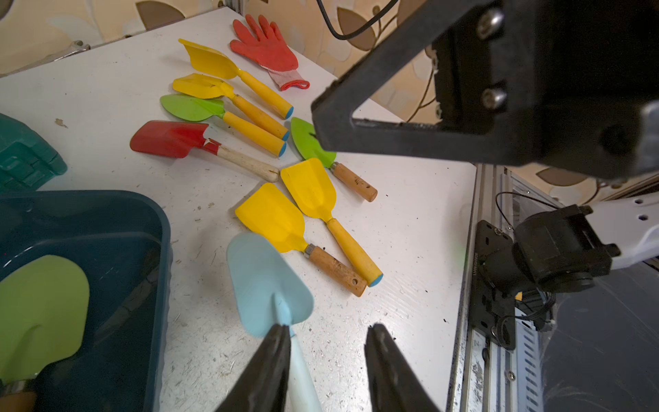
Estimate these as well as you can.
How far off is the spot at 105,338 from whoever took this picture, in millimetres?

Approximately 216 mm

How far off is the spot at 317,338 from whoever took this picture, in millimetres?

Approximately 270 mm

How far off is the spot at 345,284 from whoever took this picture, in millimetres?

Approximately 286 mm

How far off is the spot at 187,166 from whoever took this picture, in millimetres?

Approximately 329 mm

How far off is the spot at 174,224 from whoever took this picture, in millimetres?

Approximately 285 mm

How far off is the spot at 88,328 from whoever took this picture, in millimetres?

Approximately 216 mm

